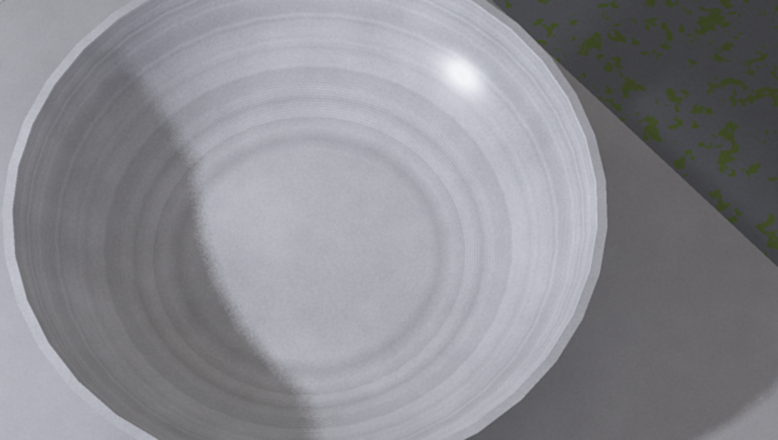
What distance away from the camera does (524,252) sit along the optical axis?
0.58 metres

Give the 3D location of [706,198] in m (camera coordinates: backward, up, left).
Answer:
(-1.198, 0.014, -0.206)

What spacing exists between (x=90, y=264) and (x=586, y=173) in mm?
157

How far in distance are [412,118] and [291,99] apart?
0.135 feet

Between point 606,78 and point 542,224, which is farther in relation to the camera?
point 606,78

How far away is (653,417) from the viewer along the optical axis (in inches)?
22.57

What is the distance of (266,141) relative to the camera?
613 millimetres

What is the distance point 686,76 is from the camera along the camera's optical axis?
1241 mm

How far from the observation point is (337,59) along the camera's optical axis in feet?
2.02

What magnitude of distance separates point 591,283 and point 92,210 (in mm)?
160

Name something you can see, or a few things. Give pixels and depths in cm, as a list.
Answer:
- bowl (305, 218): 60.0 cm

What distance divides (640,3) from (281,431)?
30.39 inches

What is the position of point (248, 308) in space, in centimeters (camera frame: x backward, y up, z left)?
(-58.5, -2.8, 4.5)

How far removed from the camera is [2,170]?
61.2 cm

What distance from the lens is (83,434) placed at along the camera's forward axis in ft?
1.87

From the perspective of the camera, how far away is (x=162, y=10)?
0.60 metres

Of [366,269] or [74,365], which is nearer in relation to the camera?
[74,365]

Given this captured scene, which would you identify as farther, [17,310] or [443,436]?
[17,310]
